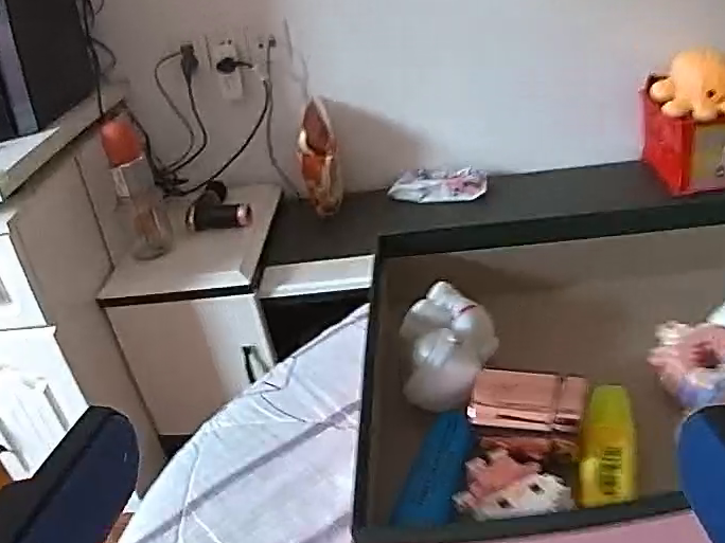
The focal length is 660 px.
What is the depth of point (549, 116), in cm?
136.1
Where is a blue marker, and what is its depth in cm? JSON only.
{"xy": [431, 469], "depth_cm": 29.3}
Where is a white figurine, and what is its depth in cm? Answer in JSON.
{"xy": [445, 347], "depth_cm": 32.7}
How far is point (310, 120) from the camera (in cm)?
126.8
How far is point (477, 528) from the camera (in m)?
0.222
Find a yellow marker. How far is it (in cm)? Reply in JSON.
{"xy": [606, 458], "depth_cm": 28.2}
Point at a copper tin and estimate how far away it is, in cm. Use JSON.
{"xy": [525, 400], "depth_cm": 29.0}
